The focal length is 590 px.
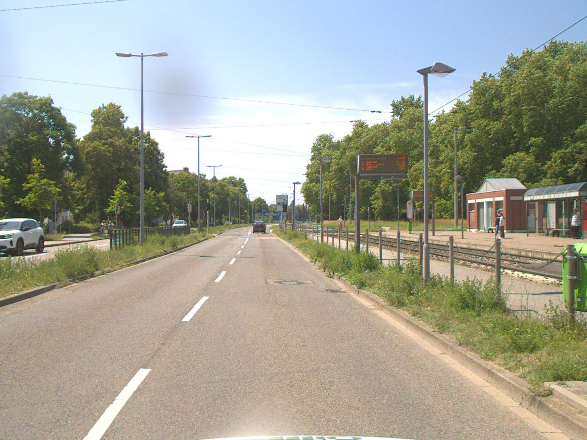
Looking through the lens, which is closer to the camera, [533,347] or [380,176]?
[533,347]

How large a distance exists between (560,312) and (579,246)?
2.50 ft

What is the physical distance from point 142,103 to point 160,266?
9.54 meters

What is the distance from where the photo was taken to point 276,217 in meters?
76.8

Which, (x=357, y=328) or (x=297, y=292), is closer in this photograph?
(x=357, y=328)

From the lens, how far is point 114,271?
17292 mm

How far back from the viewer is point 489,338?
6768 millimetres

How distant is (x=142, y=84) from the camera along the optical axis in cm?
2693

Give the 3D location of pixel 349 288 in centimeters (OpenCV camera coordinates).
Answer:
(131, 154, 1407)

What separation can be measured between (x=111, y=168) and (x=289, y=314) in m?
71.9

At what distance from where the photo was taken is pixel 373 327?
869 cm

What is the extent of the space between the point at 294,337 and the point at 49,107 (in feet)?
187

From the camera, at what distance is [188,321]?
359 inches

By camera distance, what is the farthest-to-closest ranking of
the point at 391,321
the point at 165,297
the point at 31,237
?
the point at 31,237 → the point at 165,297 → the point at 391,321

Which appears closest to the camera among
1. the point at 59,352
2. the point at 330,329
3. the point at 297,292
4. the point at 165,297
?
the point at 59,352

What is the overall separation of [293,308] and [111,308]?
3.23 meters

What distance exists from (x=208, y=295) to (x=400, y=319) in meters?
4.69

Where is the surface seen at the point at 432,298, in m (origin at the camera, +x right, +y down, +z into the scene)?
(2.34, 1.26, 9.99)

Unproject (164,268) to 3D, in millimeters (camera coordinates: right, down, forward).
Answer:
(-4240, 1541, 19476)

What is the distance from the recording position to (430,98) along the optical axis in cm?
1104

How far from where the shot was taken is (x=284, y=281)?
16036 millimetres

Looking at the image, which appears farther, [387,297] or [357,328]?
[387,297]

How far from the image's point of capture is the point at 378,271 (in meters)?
14.4
